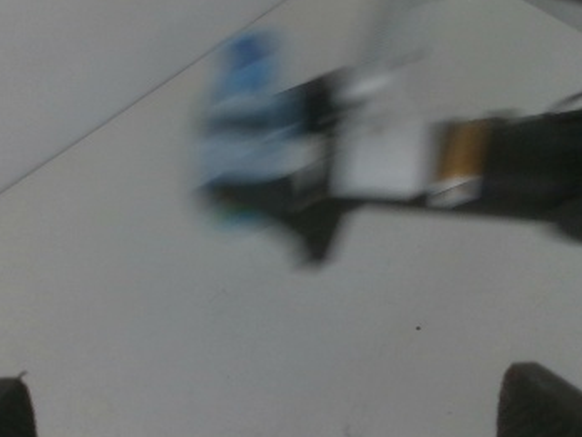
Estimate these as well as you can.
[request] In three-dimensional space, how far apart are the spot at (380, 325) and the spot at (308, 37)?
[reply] approximately 33.4 cm
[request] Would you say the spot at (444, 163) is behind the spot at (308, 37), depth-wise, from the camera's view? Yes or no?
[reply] no
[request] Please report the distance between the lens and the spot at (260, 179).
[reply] approximately 45.1 cm
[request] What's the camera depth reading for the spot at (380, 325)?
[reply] approximately 59.6 cm
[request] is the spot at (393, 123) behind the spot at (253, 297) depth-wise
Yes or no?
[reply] no
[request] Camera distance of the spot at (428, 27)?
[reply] approximately 78.9 cm
